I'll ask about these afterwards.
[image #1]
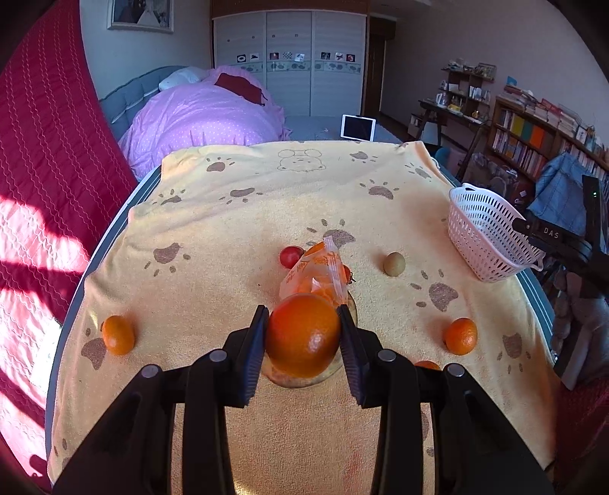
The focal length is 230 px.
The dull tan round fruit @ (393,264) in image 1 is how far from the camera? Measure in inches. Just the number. 10.4
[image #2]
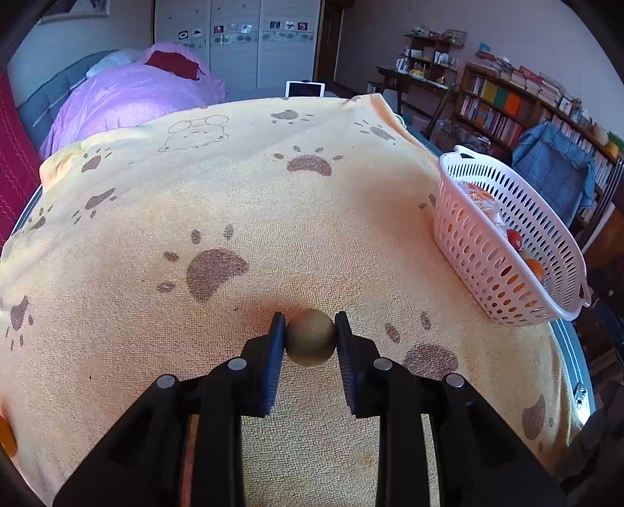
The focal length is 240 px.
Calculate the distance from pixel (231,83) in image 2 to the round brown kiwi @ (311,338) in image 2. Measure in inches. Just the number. 149.5
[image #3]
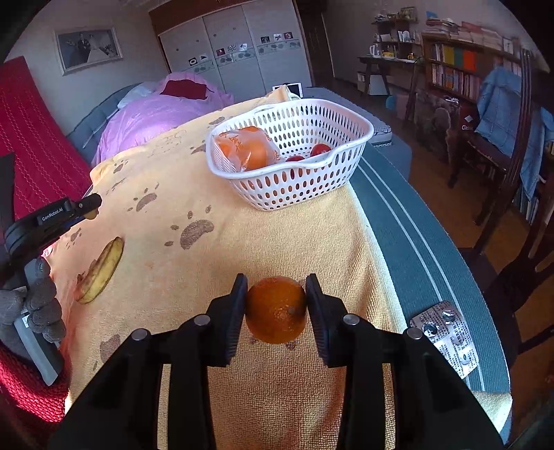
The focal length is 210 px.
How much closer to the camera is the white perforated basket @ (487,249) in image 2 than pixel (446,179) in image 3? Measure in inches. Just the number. 40.8
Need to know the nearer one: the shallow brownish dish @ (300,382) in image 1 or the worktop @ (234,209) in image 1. shallow brownish dish
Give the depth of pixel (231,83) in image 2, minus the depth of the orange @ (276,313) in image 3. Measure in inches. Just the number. 101.4
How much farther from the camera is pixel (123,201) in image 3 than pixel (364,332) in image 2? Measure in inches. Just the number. 7.6
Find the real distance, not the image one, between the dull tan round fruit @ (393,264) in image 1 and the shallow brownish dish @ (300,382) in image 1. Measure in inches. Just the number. 6.7
